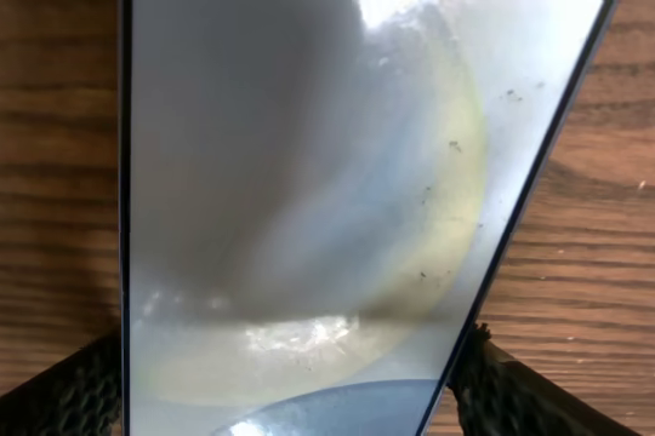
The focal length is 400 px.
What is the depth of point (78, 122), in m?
0.073
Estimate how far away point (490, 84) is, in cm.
6.3
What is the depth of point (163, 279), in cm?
7.8
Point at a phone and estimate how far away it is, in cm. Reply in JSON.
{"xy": [342, 122], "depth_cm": 6.5}
